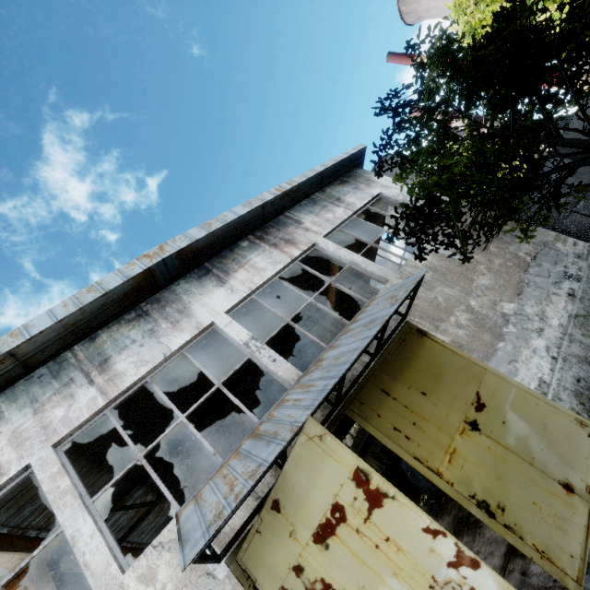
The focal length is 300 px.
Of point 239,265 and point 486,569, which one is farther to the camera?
point 239,265

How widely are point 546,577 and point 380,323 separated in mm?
4824

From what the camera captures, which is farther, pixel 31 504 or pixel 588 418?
pixel 31 504

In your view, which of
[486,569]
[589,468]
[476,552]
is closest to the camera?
[486,569]

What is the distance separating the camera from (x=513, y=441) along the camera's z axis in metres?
5.34

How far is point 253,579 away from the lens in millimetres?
4137

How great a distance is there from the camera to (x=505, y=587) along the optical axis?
248 cm

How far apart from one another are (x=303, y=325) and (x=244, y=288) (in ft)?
29.4

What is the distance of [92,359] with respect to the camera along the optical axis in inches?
260

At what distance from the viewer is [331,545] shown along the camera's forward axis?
3.39 metres

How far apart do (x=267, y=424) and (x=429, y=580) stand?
2909 mm

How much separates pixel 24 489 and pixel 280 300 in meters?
10.0

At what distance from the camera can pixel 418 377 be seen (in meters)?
6.20

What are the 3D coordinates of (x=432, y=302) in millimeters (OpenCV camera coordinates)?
(3557, 202, 7613)

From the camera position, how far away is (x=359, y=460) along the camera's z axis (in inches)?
123

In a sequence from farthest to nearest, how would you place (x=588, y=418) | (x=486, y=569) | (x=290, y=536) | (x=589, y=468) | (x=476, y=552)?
1. (x=476, y=552)
2. (x=588, y=418)
3. (x=589, y=468)
4. (x=290, y=536)
5. (x=486, y=569)

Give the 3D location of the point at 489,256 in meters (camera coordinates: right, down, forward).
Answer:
(5.79, -1.14, 8.80)

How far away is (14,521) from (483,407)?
479 inches

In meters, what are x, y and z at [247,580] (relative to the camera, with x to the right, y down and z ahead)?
(-0.67, 4.00, 4.13)

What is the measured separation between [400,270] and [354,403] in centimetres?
427

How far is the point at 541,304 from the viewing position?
753 cm

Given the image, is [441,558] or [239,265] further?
[239,265]

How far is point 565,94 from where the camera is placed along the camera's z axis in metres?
6.91
